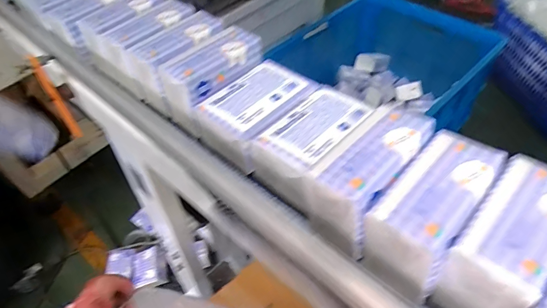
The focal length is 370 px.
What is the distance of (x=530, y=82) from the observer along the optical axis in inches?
61.75

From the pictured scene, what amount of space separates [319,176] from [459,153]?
0.402 ft

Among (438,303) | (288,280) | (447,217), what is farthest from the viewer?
(288,280)

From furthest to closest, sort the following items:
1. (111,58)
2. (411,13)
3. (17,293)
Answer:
(411,13) → (17,293) → (111,58)

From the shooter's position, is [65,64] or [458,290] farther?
[65,64]

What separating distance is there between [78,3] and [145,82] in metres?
0.17

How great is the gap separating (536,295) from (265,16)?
107.0 cm

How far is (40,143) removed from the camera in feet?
2.38

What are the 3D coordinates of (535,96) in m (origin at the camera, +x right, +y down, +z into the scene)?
(1.089, -0.238, 1.531)

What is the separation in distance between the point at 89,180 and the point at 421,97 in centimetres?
135.0

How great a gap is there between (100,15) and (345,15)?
1043 millimetres

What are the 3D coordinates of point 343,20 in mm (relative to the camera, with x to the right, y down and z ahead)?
(258, -493, 1367)

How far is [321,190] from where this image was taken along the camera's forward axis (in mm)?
310

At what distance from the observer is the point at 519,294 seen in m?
0.24

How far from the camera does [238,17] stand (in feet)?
3.52

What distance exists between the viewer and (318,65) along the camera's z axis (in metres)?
1.47

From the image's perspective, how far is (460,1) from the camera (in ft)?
7.58

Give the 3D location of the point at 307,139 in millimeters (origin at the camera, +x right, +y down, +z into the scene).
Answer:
(33, -14, 364)

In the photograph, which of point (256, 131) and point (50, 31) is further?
point (50, 31)

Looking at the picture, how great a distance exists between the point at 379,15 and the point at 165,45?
1192mm

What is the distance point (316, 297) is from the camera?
1.202 ft

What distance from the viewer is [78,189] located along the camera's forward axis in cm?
146.2

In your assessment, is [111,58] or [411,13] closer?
[111,58]
